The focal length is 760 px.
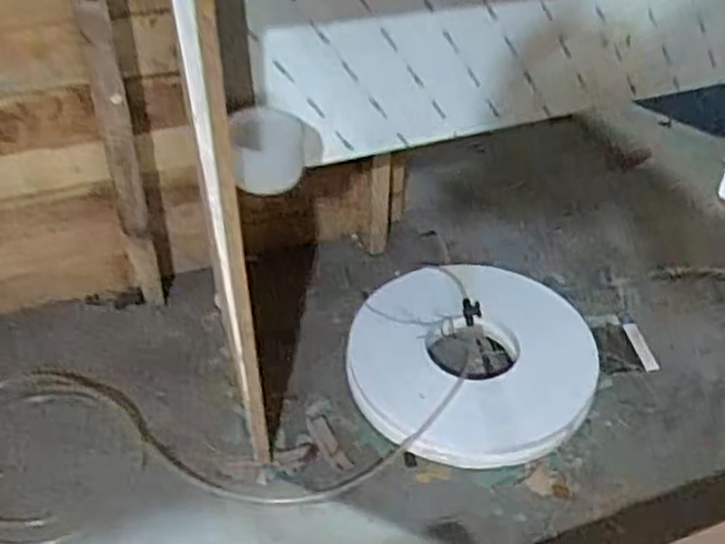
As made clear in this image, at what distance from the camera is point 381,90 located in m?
1.02

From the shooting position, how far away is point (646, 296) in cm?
151.0

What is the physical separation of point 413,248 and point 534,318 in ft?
1.27

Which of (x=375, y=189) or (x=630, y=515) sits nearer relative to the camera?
(x=630, y=515)

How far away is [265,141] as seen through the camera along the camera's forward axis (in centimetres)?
88.0

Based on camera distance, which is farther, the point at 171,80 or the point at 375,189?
the point at 375,189

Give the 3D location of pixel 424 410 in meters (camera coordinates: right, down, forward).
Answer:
(0.101, 0.225, 1.237)

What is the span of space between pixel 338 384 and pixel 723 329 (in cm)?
76.7

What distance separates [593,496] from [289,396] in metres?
0.51

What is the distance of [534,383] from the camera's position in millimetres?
1297

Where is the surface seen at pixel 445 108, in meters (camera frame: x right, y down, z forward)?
(0.120, -0.236, 1.094)

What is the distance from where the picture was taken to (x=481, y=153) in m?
1.67

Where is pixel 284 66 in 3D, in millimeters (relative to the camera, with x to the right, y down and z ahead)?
(-96, -255, 937)

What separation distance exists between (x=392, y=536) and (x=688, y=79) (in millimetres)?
870

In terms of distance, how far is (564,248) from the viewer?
5.140ft

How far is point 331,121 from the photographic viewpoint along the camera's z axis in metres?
1.01

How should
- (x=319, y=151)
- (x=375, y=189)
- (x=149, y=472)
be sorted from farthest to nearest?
(x=375, y=189) > (x=149, y=472) > (x=319, y=151)

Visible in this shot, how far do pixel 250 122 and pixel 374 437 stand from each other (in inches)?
23.02

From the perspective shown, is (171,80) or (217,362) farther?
(217,362)

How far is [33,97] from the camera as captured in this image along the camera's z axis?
1.15 m

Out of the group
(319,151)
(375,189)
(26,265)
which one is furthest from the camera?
(375,189)

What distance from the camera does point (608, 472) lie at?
1.22 meters

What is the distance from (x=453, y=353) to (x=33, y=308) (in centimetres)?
76.9
